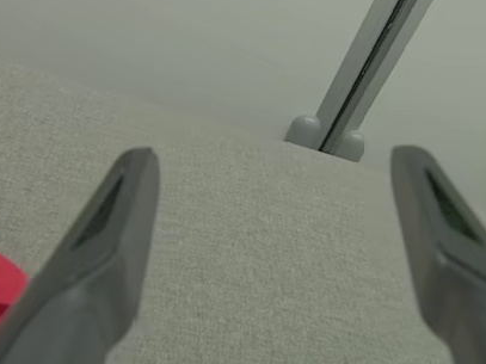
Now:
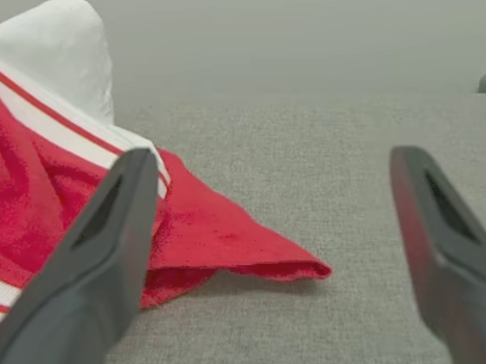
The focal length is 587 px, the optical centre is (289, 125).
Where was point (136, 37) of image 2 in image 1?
out of view
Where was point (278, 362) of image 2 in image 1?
out of view
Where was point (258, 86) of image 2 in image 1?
[69, 58]
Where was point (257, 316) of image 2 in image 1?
out of view
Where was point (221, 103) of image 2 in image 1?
[7, 78]
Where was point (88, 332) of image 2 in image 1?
on the gripper
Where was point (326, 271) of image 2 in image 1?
hidden
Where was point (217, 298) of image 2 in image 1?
out of view
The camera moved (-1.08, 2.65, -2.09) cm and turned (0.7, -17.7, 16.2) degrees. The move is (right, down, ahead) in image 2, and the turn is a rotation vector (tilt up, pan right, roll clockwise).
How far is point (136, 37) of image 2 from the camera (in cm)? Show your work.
Same point in image 1: out of view, so can't triangulate
Depth ≈ 76.2 cm
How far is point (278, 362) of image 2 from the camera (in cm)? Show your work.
Same point in image 1: out of view, so can't triangulate
Depth ≈ 23.0 cm
